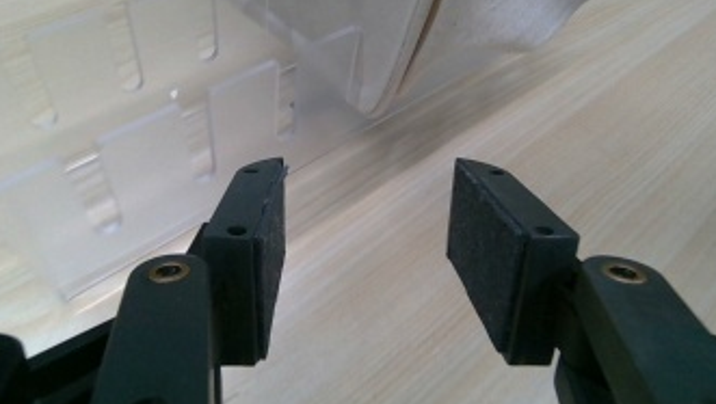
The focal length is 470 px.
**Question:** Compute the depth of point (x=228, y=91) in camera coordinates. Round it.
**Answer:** 16cm

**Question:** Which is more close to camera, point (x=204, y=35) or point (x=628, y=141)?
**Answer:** point (x=204, y=35)

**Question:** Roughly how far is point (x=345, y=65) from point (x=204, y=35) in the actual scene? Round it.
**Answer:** 7cm

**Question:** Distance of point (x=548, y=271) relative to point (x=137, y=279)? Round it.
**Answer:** 7cm

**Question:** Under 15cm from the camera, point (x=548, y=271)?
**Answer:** yep

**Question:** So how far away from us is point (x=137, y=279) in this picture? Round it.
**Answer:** 7cm

